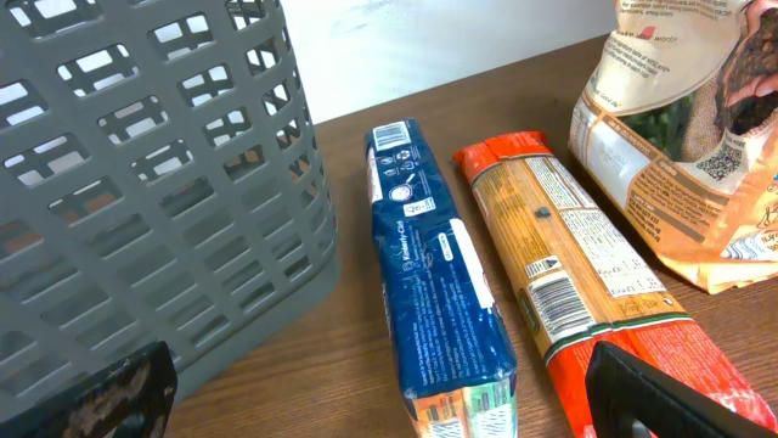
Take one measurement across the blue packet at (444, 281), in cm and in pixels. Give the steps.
True size ≈ 5.8 cm
Endpoints: (383, 293), (484, 274)
Size in pixels = √((484 − 383)² + (293 − 274)²) = 103 px
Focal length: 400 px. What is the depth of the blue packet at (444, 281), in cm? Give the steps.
Distance from the camera = focal length × true size ÷ size in pixels = 400 × 5.8 ÷ 103 = 22.5 cm
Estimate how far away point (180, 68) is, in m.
0.18
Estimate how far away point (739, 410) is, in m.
0.18
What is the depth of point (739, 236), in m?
0.23
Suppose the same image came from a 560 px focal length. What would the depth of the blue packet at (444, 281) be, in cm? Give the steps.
Distance from the camera = focal length × true size ÷ size in pixels = 560 × 5.8 ÷ 103 = 31.5 cm
